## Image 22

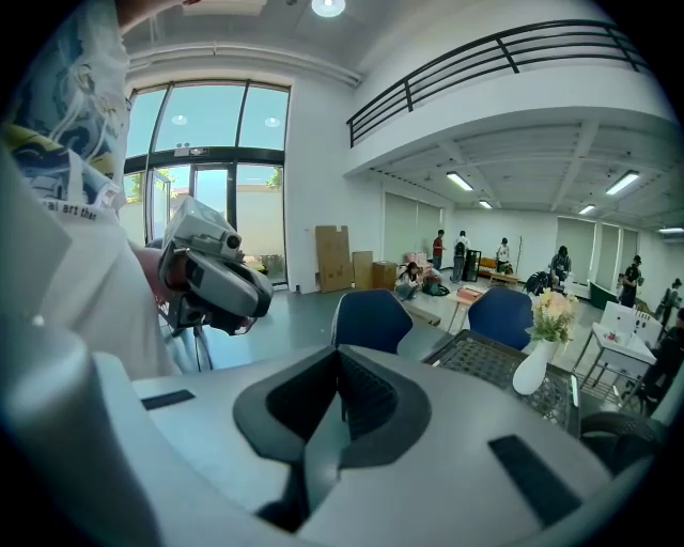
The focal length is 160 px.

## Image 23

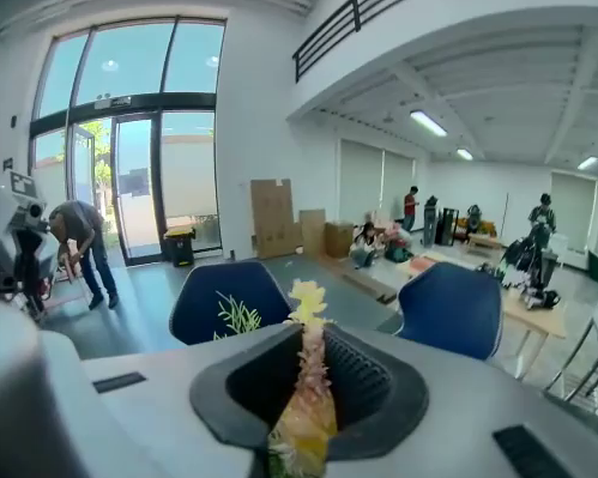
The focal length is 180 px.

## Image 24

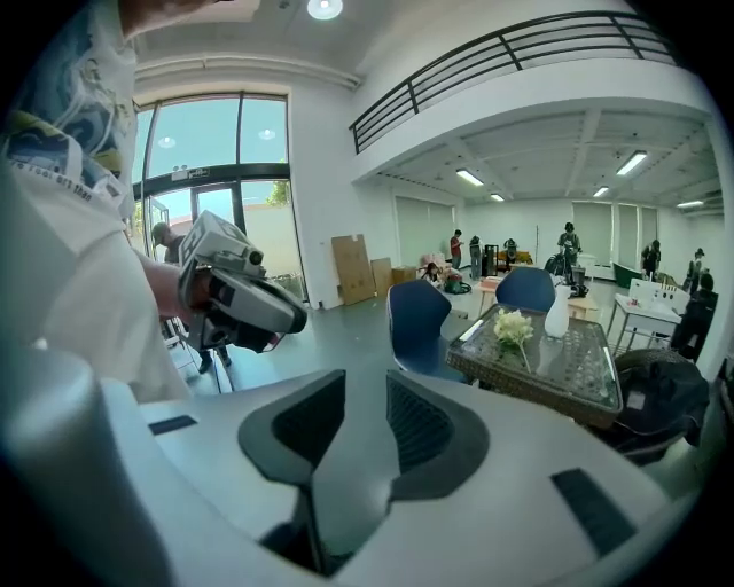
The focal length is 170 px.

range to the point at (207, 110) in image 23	2.55 m
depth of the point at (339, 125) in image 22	2.79 m
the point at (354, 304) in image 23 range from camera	1.73 m
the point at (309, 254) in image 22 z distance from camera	3.17 m
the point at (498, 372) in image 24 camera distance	0.43 m
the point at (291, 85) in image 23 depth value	2.72 m
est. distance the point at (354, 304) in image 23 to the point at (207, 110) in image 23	3.62 m
